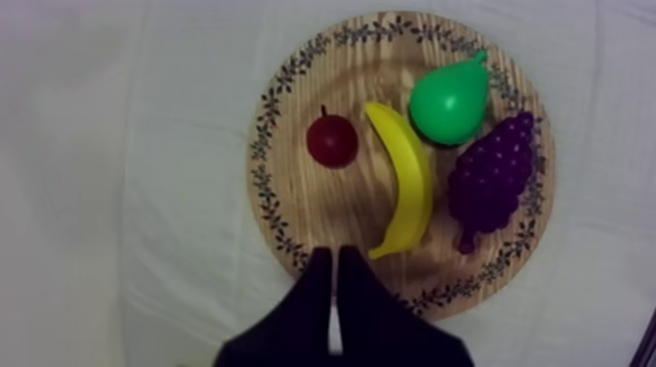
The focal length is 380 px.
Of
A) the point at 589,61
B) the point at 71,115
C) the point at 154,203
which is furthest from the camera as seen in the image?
the point at 154,203

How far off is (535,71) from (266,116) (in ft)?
0.954

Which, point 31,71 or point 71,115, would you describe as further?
point 71,115

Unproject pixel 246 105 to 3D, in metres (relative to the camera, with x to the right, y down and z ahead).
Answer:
(-0.094, -0.093, 0.427)

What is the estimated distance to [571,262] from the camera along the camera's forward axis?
13.17 inches

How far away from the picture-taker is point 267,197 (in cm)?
41.9

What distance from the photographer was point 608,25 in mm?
293

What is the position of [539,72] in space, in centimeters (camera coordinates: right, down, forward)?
(21.5, -11.5, 32.7)

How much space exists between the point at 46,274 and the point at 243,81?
38.6cm

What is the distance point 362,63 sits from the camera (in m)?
0.374

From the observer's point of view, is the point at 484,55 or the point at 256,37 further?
the point at 256,37

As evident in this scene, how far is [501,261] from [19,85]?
0.581 m

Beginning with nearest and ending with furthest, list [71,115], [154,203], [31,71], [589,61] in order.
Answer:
[589,61] < [31,71] < [71,115] < [154,203]

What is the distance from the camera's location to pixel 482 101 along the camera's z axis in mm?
306

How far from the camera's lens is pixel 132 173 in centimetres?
49.4

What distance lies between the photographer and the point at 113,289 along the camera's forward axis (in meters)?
0.528

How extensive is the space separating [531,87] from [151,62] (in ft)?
1.540

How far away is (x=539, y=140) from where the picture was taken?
325 mm

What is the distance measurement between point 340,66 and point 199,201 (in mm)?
242

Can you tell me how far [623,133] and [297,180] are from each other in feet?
1.191

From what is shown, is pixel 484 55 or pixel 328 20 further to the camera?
pixel 328 20

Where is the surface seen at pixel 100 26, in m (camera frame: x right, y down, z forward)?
(-0.305, -0.213, 0.406)

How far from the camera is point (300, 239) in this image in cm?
41.7
